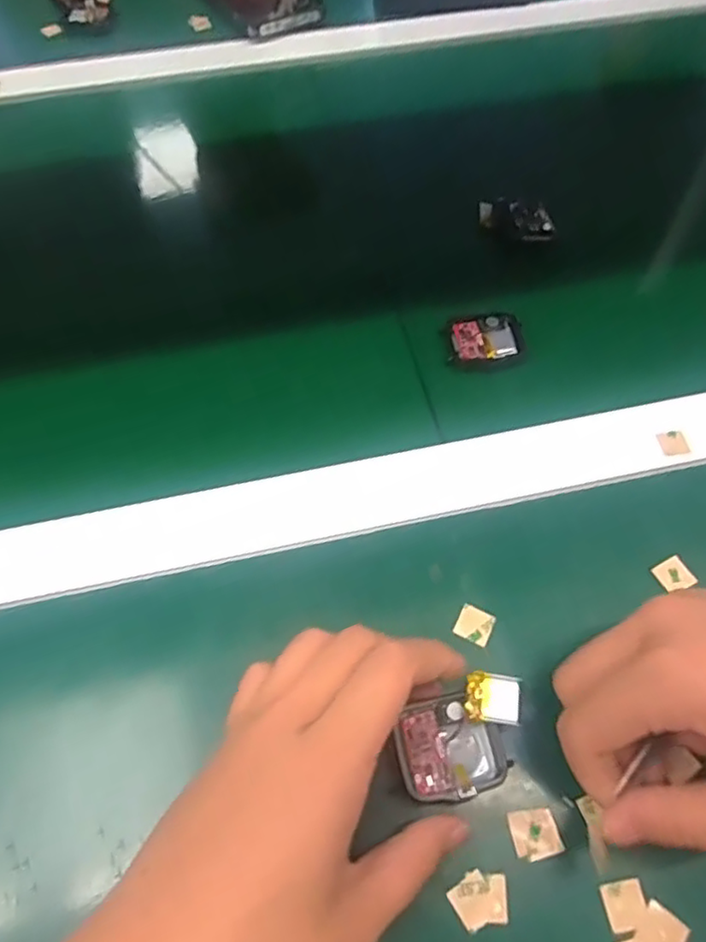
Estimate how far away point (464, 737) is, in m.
0.25
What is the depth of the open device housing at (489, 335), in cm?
36.8
